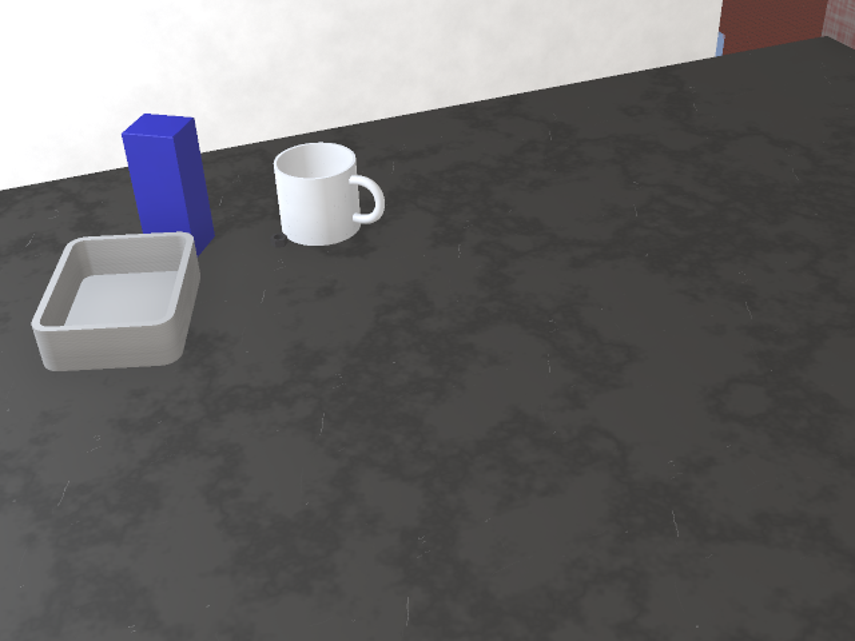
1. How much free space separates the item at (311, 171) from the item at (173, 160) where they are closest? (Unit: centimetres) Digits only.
7
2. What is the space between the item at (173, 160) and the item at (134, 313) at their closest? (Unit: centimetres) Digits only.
2
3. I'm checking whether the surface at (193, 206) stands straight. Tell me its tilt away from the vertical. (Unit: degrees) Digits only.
1
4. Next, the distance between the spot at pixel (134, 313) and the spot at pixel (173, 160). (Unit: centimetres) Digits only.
15
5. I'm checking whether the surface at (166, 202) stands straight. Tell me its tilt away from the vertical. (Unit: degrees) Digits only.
0
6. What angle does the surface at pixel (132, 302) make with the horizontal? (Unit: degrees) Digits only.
0
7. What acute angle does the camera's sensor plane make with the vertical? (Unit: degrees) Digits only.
35
